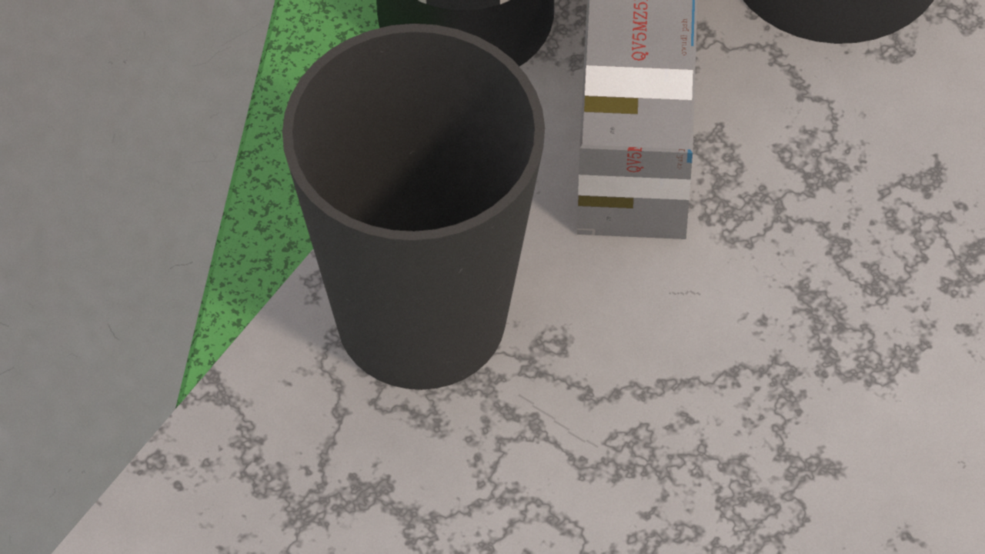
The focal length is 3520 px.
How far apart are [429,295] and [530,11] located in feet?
0.475

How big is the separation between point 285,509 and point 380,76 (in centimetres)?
13.7

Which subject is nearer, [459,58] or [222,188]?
[459,58]

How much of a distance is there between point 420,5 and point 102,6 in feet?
2.861

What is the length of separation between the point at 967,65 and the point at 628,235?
13.4 cm

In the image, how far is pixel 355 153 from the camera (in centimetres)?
108.6

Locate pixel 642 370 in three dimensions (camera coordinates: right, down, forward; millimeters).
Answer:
(47, 30, 1112)

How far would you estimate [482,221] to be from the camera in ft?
3.337

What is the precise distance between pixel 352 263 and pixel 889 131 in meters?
0.216

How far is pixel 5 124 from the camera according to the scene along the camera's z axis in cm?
194.6

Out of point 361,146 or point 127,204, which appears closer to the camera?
point 361,146

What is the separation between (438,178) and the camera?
3.626 feet

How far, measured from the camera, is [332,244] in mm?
1037

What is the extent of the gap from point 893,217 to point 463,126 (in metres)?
0.154

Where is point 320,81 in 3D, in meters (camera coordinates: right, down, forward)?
(-0.051, -0.058, 1.050)

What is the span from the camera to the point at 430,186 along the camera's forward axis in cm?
110.9

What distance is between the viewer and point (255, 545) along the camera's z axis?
1079 millimetres

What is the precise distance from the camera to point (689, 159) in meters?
1.099

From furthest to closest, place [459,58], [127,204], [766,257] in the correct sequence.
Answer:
[127,204] > [766,257] > [459,58]

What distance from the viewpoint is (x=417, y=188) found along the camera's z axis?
1110 millimetres

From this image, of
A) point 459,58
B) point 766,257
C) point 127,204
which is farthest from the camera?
point 127,204

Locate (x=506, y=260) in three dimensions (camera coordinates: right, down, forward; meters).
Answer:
(0.004, -0.005, 1.056)
